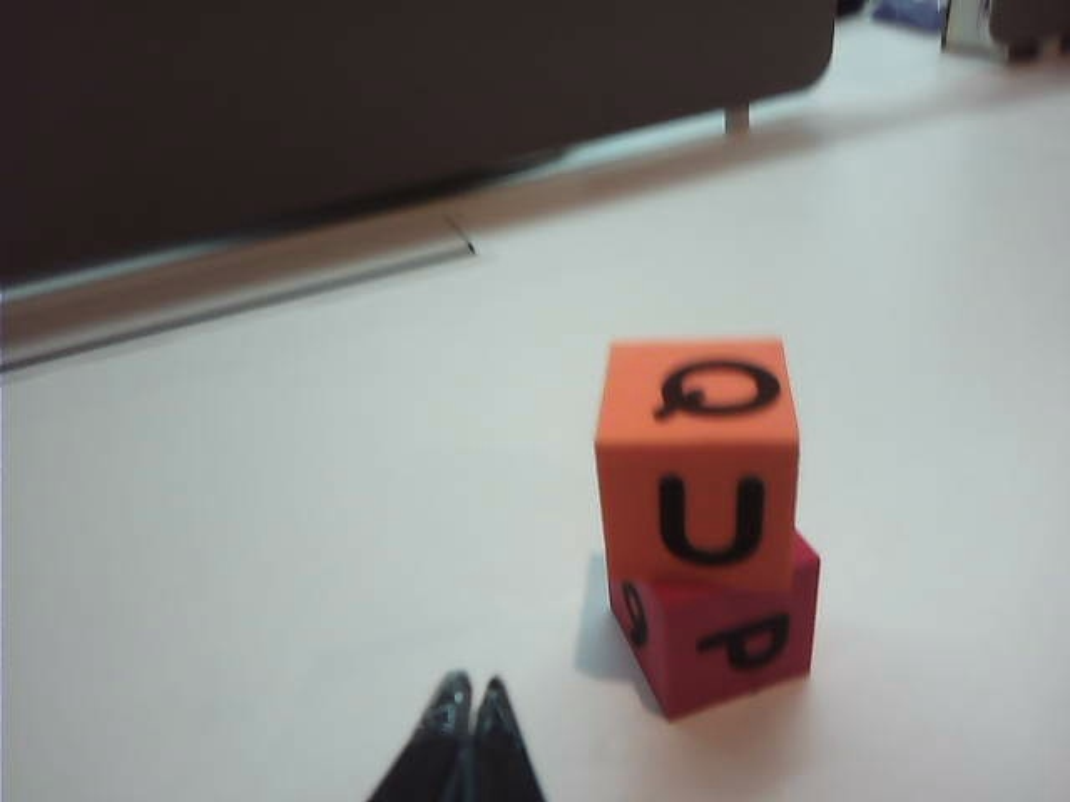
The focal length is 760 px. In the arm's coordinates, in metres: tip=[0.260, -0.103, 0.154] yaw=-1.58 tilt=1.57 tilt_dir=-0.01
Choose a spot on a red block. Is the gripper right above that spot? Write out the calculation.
Red block: at (723, 635)
Spot straight below the gripper: below the image
Offset right in the image: about 0.047 m
Offset up in the image: about 0.102 m
Image right, in the arm's axes = (cos(yaw), sin(yaw)) = (cos(-1.58), sin(-1.58)) = (-0.009, -1.000)
Image up, in the arm's axes = (-sin(yaw), cos(yaw)) = (1.000, -0.009)
Move = offset right * image right + offset up * image up = 0.047 * (-0.009, -1.000) + 0.102 * (1.000, -0.009) = (0.102, -0.048) m
Goal = tip + move = (0.260, -0.103) + (0.102, -0.048) = (0.362, -0.151) m
Distance to move = sqrt(0.102^2 + (-0.048)^2) = 0.113 m
Lined up (within 0.02 m)? 0.113 >= 0.02, so no
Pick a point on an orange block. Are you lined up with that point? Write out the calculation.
Orange block: at (698, 460)
Spot straight below the gripper: below the image
Offset right in the image: about 0.043 m
Offset up in the image: about 0.101 m
Image right, in the arm's axes = (cos(yaw), sin(yaw)) = (cos(-1.58), sin(-1.58)) = (-0.009, -1.000)
Image up, in the arm's axes = (-sin(yaw), cos(yaw)) = (1.000, -0.009)
Move = offset right * image right + offset up * image up = 0.043 * (-0.009, -1.000) + 0.101 * (1.000, -0.009) = (0.101, -0.044) m
Goal = tip + move = (0.260, -0.103) + (0.101, -0.044) = (0.361, -0.147) m
Distance to move = sqrt(0.101^2 + (-0.044)^2) = 0.110 m
Lined up (within 0.02 m)? 0.110 >= 0.02, so no
